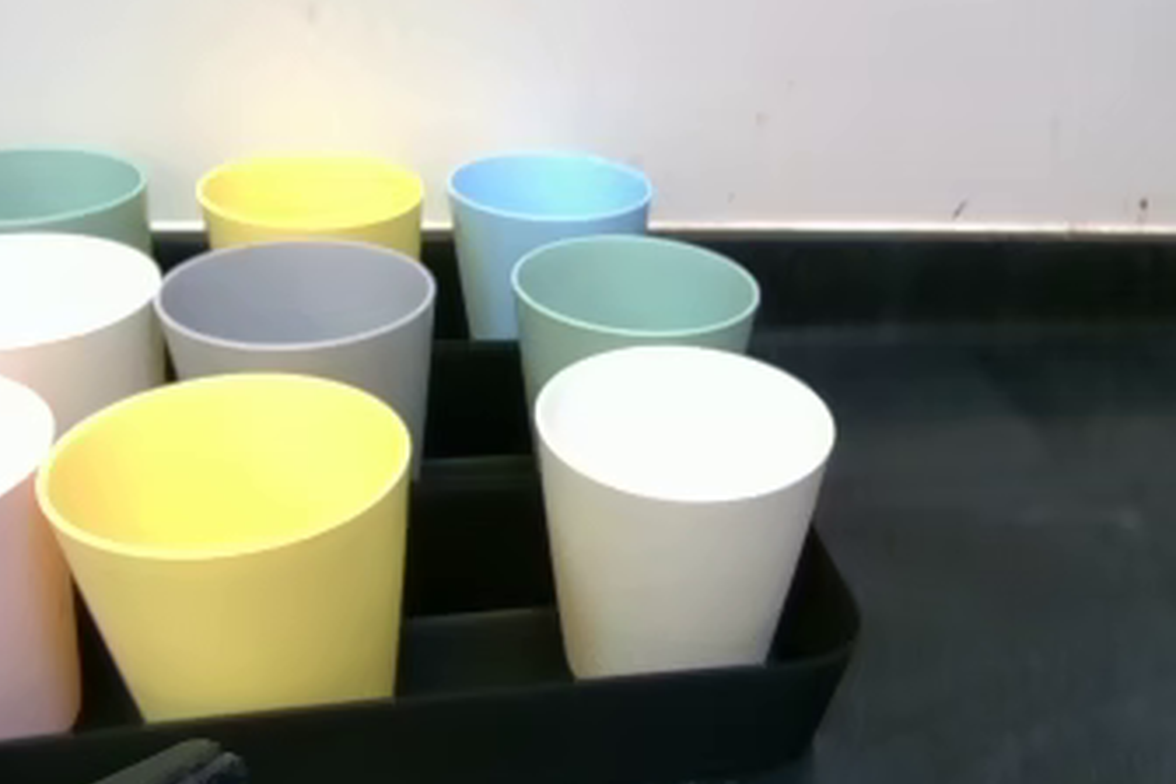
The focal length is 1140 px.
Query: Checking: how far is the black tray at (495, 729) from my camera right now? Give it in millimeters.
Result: 272 mm
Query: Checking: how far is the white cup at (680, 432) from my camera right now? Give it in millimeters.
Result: 322 mm
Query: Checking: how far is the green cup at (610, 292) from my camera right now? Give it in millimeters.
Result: 389 mm
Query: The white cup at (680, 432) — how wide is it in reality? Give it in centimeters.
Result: 6.5 cm
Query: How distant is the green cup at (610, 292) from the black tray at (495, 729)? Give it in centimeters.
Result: 17.2 cm
